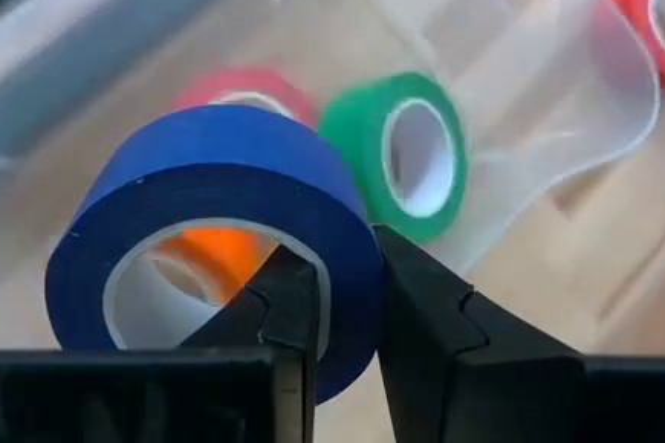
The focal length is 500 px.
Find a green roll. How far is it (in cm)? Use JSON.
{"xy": [390, 122], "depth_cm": 16.5}
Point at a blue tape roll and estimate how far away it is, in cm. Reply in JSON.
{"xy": [227, 165], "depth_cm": 7.4}
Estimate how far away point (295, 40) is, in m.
0.208
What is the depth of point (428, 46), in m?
0.223
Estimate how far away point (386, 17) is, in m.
0.219
